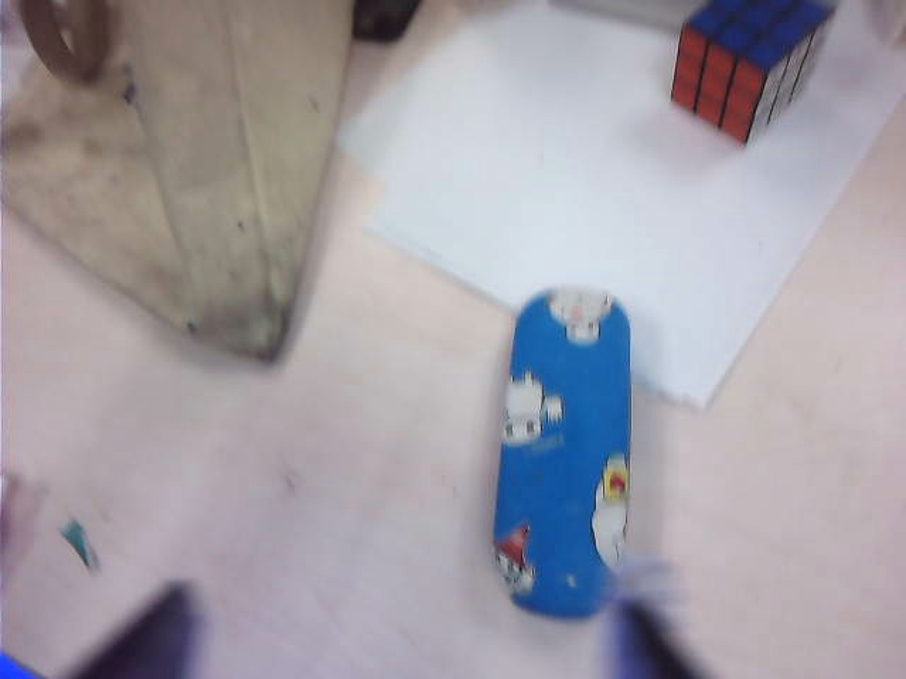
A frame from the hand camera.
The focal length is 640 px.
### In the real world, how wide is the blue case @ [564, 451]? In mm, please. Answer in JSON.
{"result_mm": 59}

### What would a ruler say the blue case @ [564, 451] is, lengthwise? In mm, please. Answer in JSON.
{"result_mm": 158}

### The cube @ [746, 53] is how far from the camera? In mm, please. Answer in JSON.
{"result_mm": 345}

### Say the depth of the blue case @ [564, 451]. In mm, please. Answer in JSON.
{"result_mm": 301}

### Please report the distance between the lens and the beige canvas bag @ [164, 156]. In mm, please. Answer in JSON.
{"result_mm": 368}

